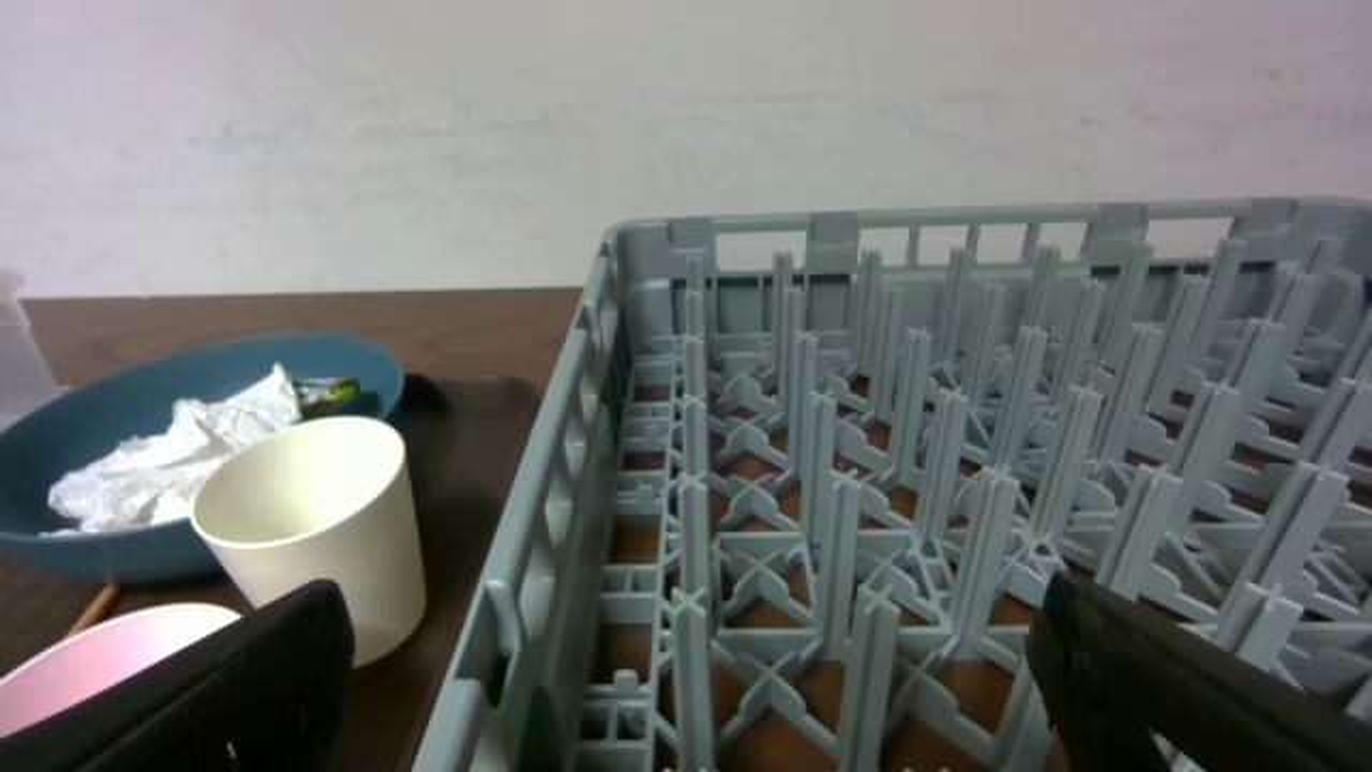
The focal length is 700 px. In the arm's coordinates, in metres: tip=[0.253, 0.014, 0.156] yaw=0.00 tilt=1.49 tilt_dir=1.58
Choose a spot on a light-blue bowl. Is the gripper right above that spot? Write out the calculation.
Light-blue bowl: pixel (73, 429)
Going straight down, the gripper lands: below the image
Error right in the image ≈ -0.345 m
Error up in the image ≈ 0.250 m
Image right, in the arm's axes = (cos(yaw), sin(yaw)) = (cos(0.00), sin(0.00)) = (1.000, 0.000)
Image up, in the arm's axes = (-sin(yaw), cos(yaw)) = (0.000, 1.000)
Move = error right × image right + error up × image up = -0.345 × (1.000, 0.000) + 0.250 × (0.000, 1.000) = (-0.345, 0.250) m
New position = tip + move = (0.253, 0.014) + (-0.345, 0.250) = (-0.092, 0.264) m
Length of the move = √((-0.345)² + 0.250²) = 0.426 m
Lined up (within 0.02 m)? 0.426 ≥ 0.02, so no
